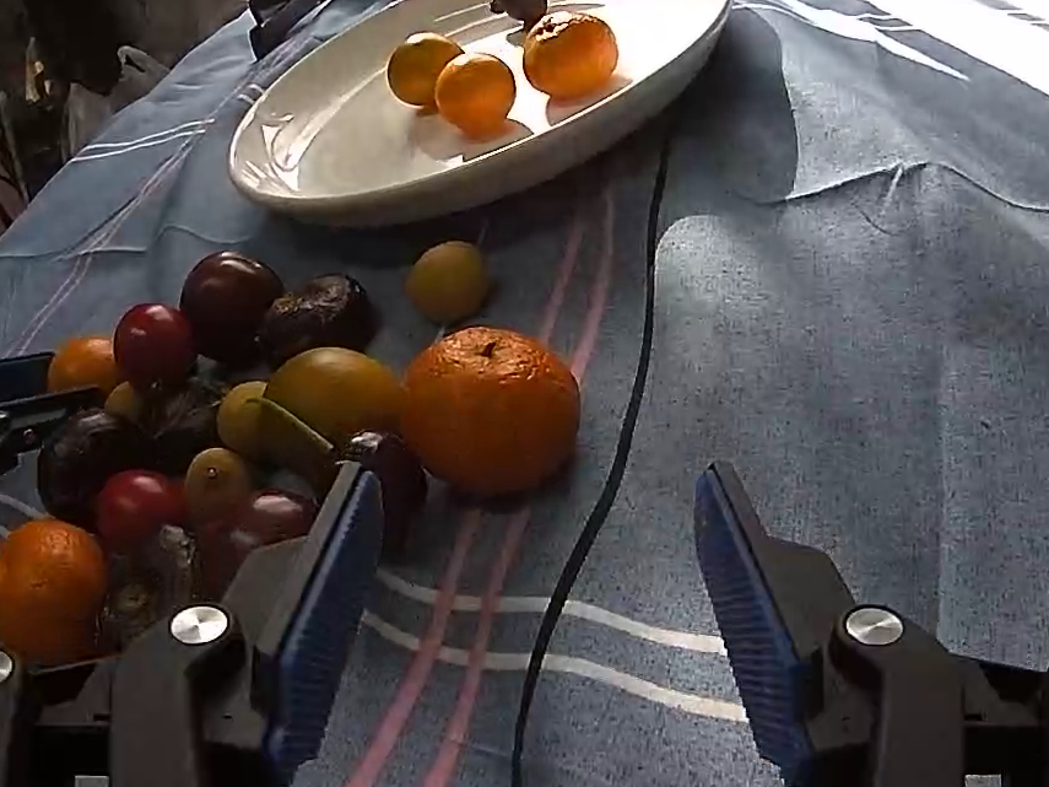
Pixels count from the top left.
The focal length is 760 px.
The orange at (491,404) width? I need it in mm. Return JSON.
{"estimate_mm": 42}
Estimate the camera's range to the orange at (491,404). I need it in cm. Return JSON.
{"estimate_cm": 17.1}
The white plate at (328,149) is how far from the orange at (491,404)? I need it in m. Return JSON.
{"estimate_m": 0.242}
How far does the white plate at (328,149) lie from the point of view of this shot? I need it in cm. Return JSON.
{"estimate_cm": 37.0}
